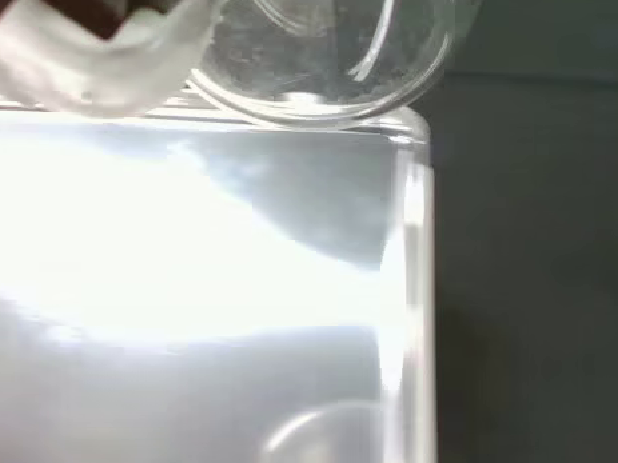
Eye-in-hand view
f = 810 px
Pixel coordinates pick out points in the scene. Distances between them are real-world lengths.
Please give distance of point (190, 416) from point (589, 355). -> 0.147 m.
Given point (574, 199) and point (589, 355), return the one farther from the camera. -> Point (574, 199).
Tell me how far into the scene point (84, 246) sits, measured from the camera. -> 0.344 m.
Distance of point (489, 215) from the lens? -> 0.348 m.
